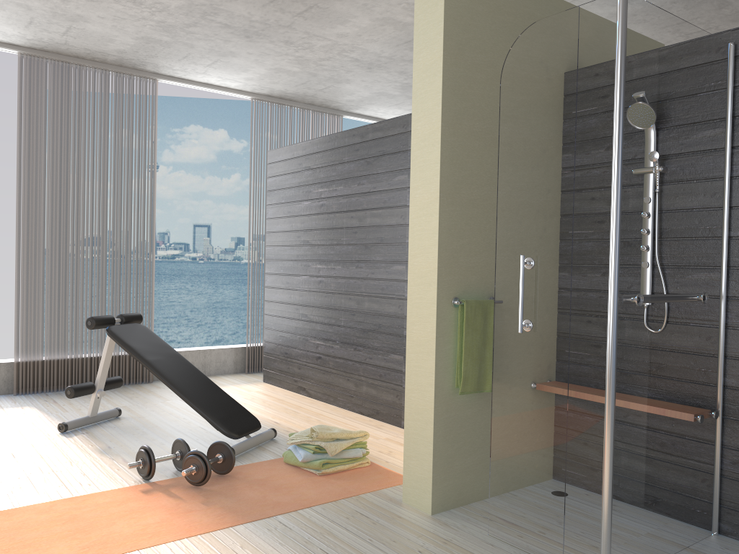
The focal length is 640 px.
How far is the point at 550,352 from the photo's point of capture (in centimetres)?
239

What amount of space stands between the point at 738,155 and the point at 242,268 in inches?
1300

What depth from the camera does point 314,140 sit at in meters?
5.28

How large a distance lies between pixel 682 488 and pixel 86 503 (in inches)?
100

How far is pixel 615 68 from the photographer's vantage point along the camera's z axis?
219 cm

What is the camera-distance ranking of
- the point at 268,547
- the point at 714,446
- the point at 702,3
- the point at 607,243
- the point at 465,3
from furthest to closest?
the point at 702,3 > the point at 465,3 > the point at 714,446 > the point at 268,547 > the point at 607,243

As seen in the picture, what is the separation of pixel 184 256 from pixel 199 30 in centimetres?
3087

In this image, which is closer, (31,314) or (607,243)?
(607,243)

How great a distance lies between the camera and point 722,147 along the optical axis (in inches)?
104

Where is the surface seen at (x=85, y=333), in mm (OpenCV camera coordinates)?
(-2403, 479, 5416)

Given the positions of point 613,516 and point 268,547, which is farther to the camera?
point 268,547

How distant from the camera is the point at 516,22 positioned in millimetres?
3108

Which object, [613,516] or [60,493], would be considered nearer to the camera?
[613,516]

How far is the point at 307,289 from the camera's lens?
17.5 feet

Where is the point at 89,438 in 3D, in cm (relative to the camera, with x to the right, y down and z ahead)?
(-174, 100, 396)

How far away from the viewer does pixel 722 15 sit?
411cm

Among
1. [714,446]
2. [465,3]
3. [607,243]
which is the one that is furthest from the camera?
[465,3]

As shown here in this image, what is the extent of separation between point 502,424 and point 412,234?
95 cm

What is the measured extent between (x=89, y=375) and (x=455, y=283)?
3859 millimetres

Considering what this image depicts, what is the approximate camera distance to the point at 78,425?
13.6ft

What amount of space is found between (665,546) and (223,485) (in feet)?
6.53

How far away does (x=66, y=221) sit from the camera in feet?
17.4

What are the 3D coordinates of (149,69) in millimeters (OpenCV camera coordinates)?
(-1910, -1803, 5563)
